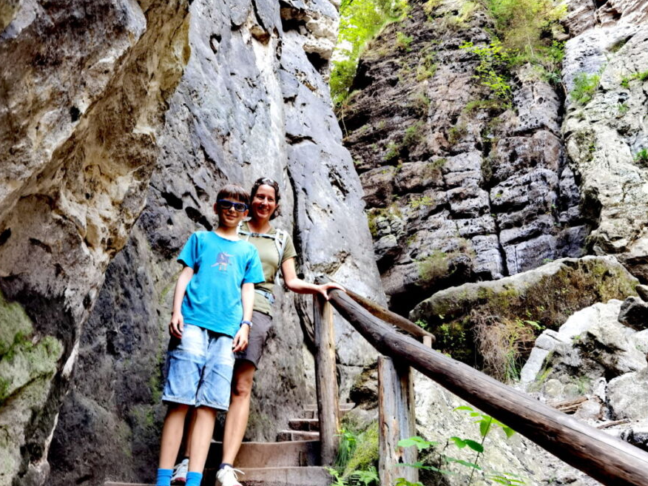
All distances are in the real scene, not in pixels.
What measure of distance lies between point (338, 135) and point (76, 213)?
8.34 m

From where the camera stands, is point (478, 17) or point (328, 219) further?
point (478, 17)

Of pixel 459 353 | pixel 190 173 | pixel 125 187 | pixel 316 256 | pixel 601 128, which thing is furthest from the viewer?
pixel 601 128

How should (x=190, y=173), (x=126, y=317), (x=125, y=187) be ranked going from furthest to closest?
(x=190, y=173)
(x=126, y=317)
(x=125, y=187)

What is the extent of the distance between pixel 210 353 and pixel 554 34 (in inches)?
554

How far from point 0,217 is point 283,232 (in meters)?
2.12

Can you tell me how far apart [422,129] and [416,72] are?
2073mm

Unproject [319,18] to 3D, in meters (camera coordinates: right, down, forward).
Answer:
(-0.09, -4.97, 11.38)

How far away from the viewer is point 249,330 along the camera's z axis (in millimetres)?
3168

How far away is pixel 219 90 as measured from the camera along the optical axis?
20.1 ft

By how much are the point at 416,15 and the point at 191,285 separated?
14.3 metres

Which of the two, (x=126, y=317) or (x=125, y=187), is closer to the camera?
(x=125, y=187)

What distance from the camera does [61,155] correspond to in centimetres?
202

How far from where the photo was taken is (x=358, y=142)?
1366cm

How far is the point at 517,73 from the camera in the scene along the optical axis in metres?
13.1

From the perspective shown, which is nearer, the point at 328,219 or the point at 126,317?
the point at 126,317

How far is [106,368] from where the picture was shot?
3.47m

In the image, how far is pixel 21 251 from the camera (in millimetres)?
2063

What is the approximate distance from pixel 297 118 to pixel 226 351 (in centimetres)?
685

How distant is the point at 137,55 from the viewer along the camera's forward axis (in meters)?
2.43

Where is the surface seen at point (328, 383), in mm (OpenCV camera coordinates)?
(29, 874, 3275)

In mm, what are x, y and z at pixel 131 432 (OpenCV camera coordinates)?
(-1274, 1250, 3453)

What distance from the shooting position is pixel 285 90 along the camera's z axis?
924 centimetres
